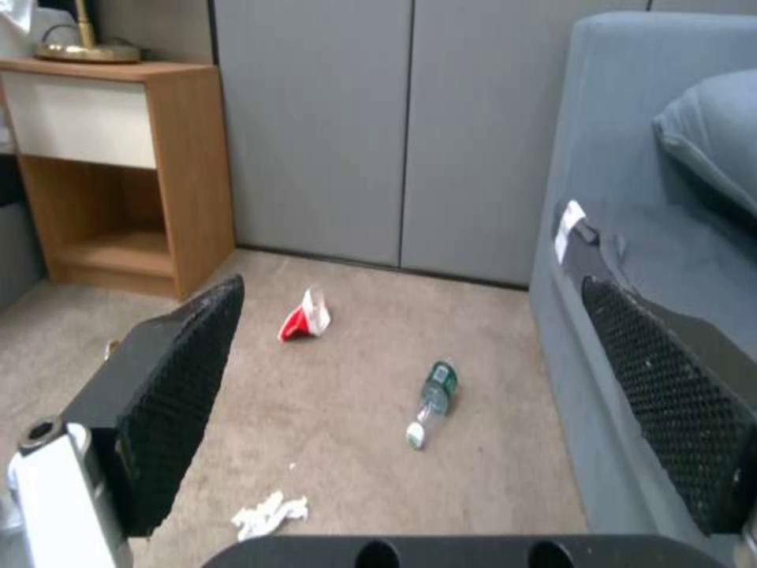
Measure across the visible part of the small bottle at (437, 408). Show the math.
Real span ≈ 5.5 cm
Endpoints: (420, 402), (447, 412)
Apparent span = √((447 − 420)² + (412 − 402)²) = 29 px
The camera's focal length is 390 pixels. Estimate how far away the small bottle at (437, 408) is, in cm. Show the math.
Distance from the camera = focal length × real span / apparent span = 390 × 5.5 / 29 = 74.0 cm
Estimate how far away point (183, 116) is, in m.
0.984
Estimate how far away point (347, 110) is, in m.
1.105
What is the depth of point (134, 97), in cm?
86.8
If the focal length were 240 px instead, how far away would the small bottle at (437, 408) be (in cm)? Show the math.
Distance from the camera = focal length × real span / apparent span = 240 × 5.5 / 29 = 45.5 cm
